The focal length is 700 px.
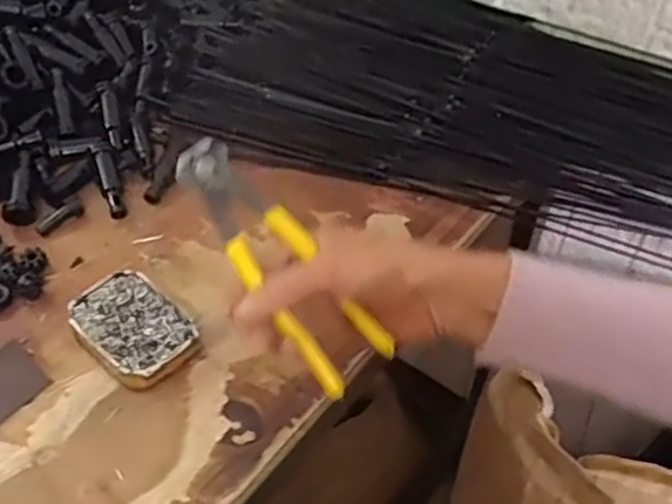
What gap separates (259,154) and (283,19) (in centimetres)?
15.5

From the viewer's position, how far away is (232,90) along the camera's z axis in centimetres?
64.9

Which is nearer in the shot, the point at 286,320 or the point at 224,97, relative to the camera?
the point at 286,320

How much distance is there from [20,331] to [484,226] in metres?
0.354

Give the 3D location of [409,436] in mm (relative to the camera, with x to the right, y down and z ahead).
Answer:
(118, 295, 1124)

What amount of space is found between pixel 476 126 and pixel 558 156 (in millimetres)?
74

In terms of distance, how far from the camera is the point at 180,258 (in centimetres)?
54.3

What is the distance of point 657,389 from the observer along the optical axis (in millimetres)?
387

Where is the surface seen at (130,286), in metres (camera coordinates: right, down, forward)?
(-0.144, 0.024, 0.498)

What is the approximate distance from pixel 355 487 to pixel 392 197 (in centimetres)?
70.1

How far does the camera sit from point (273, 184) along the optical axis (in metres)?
0.599

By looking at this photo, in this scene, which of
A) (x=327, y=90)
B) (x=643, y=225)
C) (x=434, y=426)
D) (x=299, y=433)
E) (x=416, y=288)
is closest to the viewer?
(x=416, y=288)

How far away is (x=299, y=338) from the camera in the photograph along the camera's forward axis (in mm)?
406

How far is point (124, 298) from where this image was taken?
1.614 ft

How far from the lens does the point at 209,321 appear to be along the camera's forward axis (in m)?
0.500

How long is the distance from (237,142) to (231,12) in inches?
7.27

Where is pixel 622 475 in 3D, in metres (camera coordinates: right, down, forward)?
(0.232, 0.181, 0.566)

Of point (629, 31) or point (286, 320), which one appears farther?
point (629, 31)

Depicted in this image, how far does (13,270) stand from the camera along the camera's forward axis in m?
0.512

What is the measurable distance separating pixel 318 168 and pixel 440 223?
0.385 feet

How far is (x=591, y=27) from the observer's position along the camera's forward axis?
0.623m

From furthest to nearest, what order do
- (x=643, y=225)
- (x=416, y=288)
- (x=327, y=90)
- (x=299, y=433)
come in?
(x=327, y=90)
(x=643, y=225)
(x=299, y=433)
(x=416, y=288)

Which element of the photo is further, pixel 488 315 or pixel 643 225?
pixel 643 225
